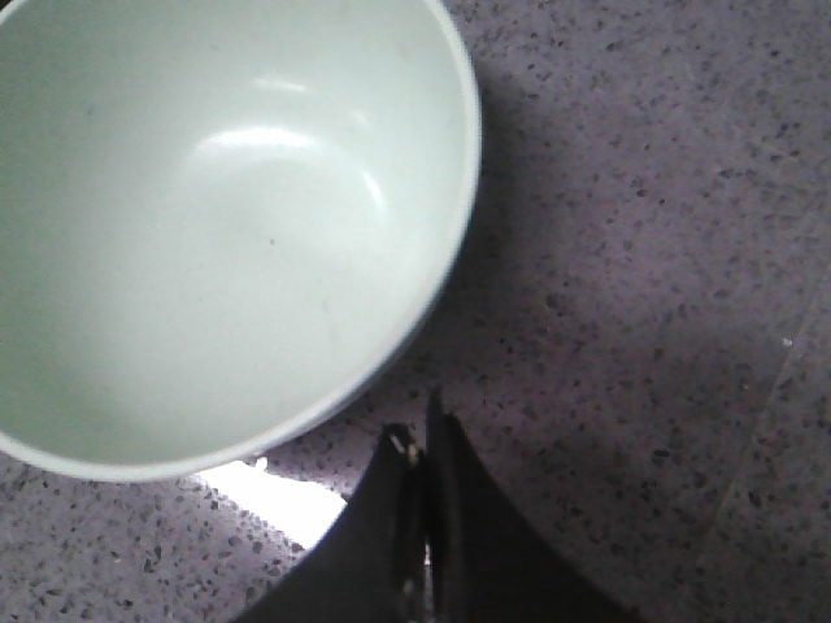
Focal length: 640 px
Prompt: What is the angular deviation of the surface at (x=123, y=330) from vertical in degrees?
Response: 47

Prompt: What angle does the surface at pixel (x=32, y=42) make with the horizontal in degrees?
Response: 68

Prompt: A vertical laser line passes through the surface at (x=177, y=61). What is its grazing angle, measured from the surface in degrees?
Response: 29

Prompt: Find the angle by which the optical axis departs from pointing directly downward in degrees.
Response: 18

